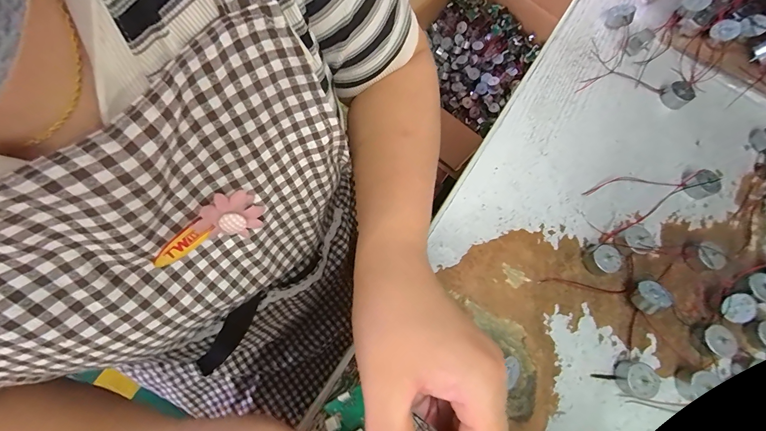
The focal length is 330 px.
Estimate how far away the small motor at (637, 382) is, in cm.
24.1
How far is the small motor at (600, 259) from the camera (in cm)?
27.0
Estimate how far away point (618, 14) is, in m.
0.34
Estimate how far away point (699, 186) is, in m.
0.28
